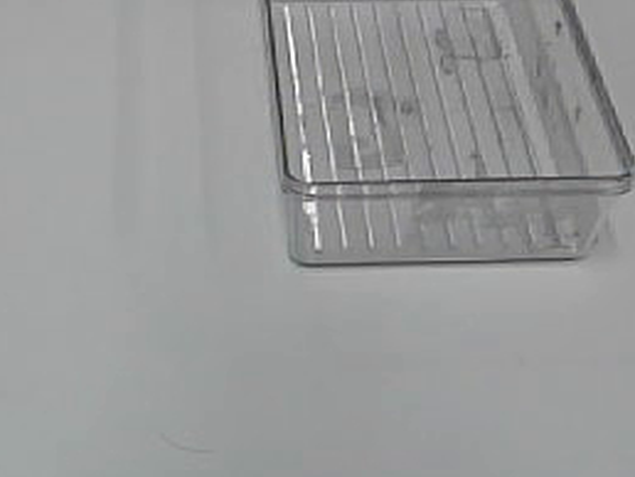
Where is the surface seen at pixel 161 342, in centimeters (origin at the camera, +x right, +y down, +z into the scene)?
(-5.8, 3.9, 45.0)

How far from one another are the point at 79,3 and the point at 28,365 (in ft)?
0.720

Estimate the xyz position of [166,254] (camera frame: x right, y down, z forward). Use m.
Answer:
(-0.060, 0.006, 0.481)

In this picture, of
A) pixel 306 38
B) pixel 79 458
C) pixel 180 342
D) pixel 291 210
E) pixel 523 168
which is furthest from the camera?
pixel 306 38

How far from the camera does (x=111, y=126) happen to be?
53.0 centimetres

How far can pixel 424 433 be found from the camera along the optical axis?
43.2 cm

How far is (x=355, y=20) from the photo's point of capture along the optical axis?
595 mm

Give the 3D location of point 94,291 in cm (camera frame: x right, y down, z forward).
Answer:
(-8.6, 2.0, 46.5)

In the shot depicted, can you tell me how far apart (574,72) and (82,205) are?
0.698ft

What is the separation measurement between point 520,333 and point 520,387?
26 millimetres

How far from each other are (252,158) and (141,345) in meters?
0.111

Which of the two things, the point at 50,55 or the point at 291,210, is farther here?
the point at 50,55

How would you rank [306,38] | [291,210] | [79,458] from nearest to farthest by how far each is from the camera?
[79,458] → [291,210] → [306,38]

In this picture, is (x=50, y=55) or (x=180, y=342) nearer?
(x=180, y=342)

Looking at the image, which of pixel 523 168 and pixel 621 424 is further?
pixel 523 168

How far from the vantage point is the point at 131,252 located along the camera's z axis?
48.0cm

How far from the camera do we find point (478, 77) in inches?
22.48

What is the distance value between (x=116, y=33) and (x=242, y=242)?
14.5 cm

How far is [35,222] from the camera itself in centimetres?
48.6

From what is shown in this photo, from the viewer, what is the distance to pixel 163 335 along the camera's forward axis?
0.453m

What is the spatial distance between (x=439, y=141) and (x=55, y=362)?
20.0 centimetres

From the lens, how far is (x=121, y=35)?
0.573 meters

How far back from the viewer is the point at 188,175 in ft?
1.681
